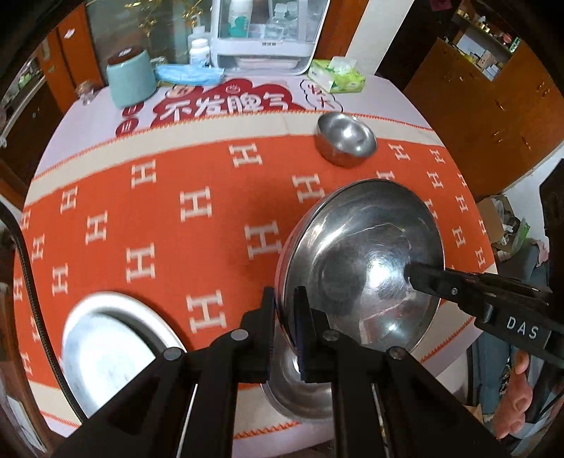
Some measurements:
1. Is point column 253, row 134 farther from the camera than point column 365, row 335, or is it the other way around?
point column 253, row 134
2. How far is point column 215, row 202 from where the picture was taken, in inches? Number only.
11.4
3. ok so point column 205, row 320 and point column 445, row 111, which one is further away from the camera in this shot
point column 445, row 111
